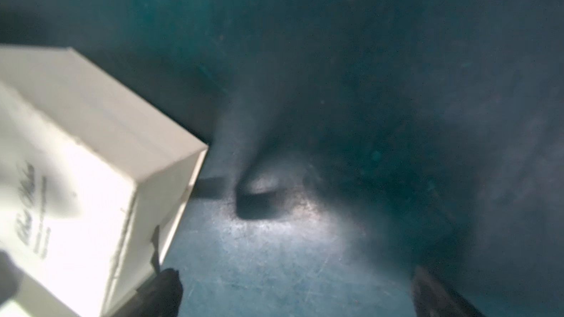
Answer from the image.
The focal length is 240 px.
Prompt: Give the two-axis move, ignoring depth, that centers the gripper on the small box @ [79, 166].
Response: left by 6.5 cm, up by 5.0 cm

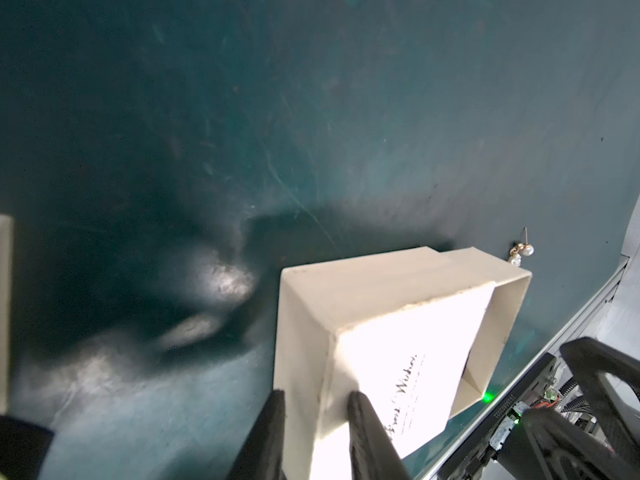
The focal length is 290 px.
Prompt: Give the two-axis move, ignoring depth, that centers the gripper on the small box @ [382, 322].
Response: right by 1.9 cm, up by 3.1 cm

